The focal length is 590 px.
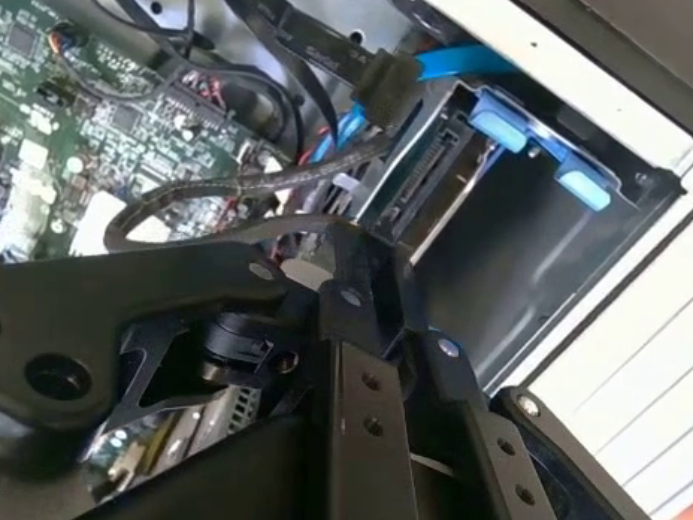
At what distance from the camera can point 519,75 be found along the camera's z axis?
169 millimetres

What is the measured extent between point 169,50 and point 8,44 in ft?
0.284

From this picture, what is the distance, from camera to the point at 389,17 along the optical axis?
0.209 metres

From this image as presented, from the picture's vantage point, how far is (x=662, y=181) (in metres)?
0.166

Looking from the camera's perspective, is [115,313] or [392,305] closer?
[115,313]

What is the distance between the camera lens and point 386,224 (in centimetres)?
18.9

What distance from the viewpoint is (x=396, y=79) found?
0.364 feet

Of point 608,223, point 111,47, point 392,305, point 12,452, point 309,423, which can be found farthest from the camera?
point 111,47

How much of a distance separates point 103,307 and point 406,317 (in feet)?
0.224

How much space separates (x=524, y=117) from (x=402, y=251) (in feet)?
0.172

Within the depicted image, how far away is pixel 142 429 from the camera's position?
398 millimetres

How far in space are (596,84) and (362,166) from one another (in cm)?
9.7

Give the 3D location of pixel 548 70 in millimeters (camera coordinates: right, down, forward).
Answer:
(50, -46, 147)

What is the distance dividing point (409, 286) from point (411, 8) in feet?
0.271

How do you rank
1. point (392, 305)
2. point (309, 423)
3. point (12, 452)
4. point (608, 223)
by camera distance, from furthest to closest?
1. point (608, 223)
2. point (392, 305)
3. point (309, 423)
4. point (12, 452)

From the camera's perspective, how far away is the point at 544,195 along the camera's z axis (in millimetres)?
242

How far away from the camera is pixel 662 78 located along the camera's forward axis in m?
0.147

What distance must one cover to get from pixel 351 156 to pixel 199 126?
0.133m

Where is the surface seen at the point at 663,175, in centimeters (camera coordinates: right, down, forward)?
(8.8, -2.3, 16.4)

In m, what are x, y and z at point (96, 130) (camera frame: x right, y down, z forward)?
(-0.132, -0.068, 0.313)

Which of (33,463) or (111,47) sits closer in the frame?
(33,463)

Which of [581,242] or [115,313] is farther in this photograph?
[581,242]

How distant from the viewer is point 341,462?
0.074 m
